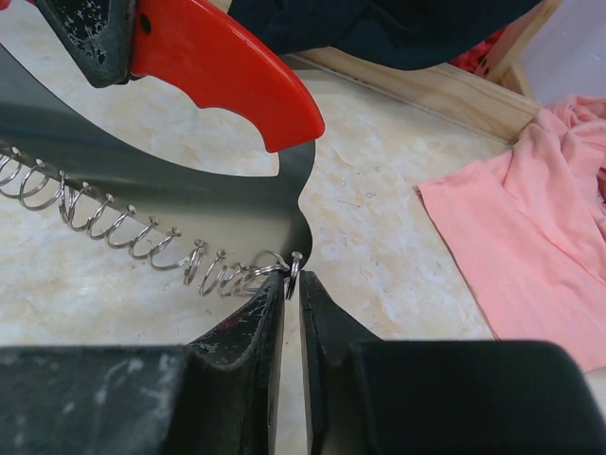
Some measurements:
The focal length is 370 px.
(1) Straight-line distance, the spot at x=41, y=43 to the spot at x=362, y=211 (metres)? Round it.
Solution: The actual distance between the spot at x=41, y=43 and the spot at x=362, y=211 is close to 0.29 meters.
(2) Depth to the spot at x=273, y=297, please. Measure in metres. Round it.
Solution: The camera is separated from the spot at x=273, y=297 by 0.11 meters.
(3) Next: depth of the spot at x=584, y=157 minus depth of the spot at x=362, y=211. Measure in metres. Round it.
Solution: The spot at x=584, y=157 is farther from the camera than the spot at x=362, y=211 by 0.07 meters.
(4) Compare the depth of the spot at x=449, y=127 and the spot at x=99, y=103. Which is farther?
Solution: Of the spot at x=449, y=127 and the spot at x=99, y=103, the more remote from the camera is the spot at x=449, y=127.
